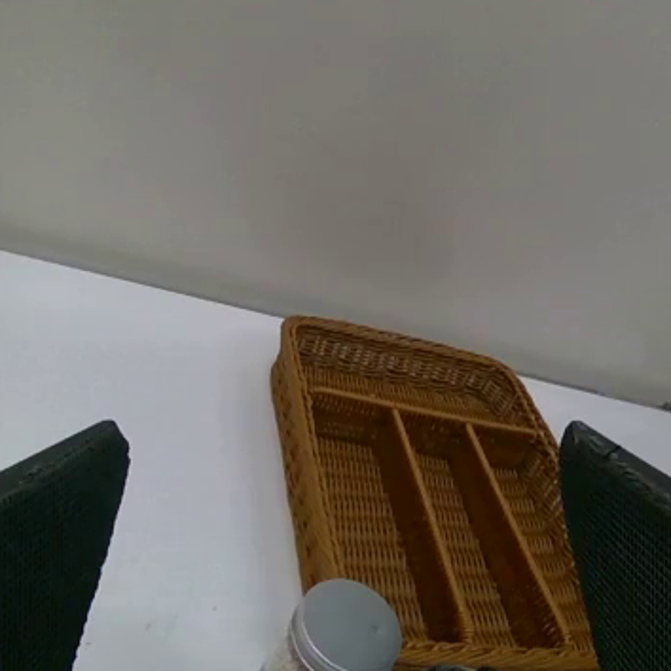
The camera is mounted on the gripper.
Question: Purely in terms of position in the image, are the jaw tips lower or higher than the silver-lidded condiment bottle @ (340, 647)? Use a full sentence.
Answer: In the image, the jaw tips appear higher than the silver-lidded condiment bottle @ (340, 647).

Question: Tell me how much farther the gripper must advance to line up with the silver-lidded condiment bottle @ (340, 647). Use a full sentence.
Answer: Depth-wise, along the approach, the silver-lidded condiment bottle @ (340, 647) lies in front of the fingers by 3.8 cm.

